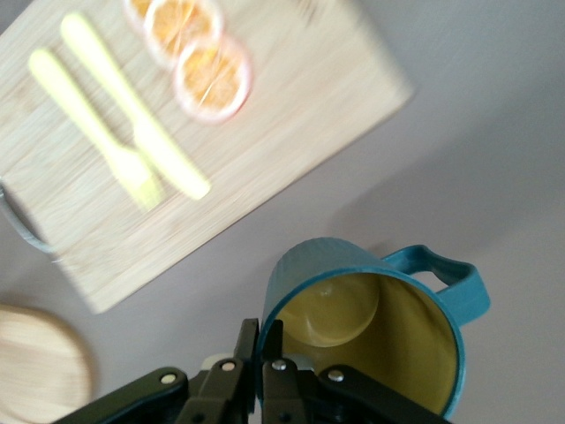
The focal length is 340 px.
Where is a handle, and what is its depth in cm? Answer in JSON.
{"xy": [49, 72], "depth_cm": 27.4}
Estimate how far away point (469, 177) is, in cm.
26.2
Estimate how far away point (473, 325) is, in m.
0.284
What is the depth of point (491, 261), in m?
0.271
